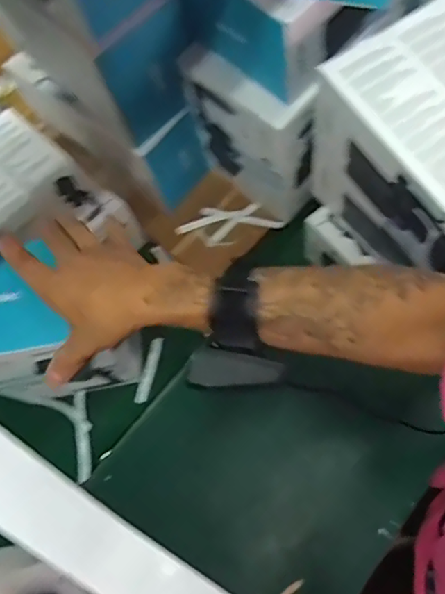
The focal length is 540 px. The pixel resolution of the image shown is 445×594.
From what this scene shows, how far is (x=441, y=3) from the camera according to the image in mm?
473

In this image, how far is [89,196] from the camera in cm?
73.4

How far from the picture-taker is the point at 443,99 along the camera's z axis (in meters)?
0.44

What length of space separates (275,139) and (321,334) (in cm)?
29.8

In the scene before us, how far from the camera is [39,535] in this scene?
268 mm

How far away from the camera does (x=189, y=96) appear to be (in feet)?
2.15

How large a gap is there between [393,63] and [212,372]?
1.017ft

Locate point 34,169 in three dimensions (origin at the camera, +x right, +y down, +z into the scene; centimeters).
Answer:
(-23.7, -16.7, 75.0)

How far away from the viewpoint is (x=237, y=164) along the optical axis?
0.72m

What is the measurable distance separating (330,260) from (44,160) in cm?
39.7

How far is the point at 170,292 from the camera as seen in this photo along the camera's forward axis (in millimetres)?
406

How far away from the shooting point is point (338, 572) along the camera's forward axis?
638 mm

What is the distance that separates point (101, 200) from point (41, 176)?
0.09 meters

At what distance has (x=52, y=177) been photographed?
74.4 cm

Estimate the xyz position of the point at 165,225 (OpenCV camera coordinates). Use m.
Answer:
(-0.085, -0.116, 0.898)

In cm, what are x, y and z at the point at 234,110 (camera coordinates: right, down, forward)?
(1.7, -20.7, 60.2)
